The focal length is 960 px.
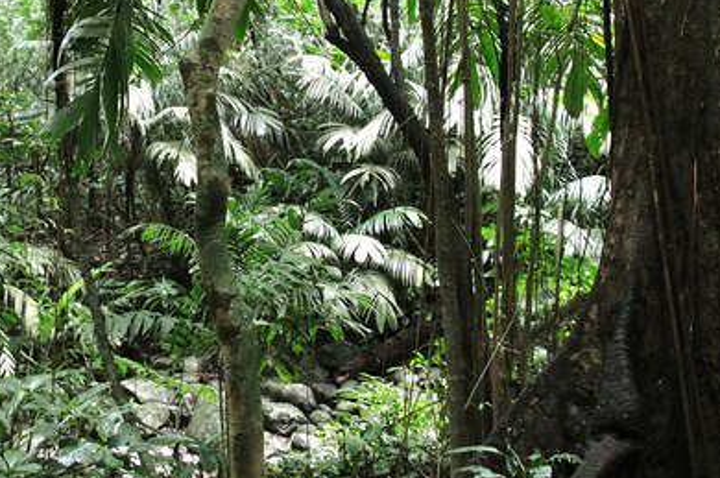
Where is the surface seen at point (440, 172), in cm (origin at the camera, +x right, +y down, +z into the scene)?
(23, -20, 282)

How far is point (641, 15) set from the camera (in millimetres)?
2401

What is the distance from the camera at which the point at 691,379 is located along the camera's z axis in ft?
7.38

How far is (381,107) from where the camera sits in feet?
33.6

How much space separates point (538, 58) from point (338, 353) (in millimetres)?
5734

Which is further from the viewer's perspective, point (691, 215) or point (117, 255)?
point (117, 255)

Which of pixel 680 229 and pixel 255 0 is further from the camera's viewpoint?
pixel 255 0

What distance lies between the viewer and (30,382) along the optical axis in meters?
2.50

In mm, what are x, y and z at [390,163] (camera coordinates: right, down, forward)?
(310, -800, 10058)

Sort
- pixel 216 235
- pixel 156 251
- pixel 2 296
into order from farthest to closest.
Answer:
pixel 156 251 > pixel 2 296 > pixel 216 235

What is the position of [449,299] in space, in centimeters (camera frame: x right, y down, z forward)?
(26, 18, 290)

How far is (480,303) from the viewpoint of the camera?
3.04 meters

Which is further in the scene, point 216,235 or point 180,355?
point 180,355

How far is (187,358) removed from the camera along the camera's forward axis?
15.8ft

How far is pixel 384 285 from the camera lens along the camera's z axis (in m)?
8.47

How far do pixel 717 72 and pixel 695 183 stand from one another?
26 centimetres

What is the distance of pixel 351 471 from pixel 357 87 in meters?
7.33

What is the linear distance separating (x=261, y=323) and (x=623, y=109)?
5.75ft

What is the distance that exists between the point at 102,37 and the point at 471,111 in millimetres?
1413

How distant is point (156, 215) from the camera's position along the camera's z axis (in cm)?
932

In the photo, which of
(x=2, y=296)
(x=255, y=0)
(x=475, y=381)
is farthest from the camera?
(x=2, y=296)

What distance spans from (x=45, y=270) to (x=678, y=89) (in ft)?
17.4

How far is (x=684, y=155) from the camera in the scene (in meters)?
2.34
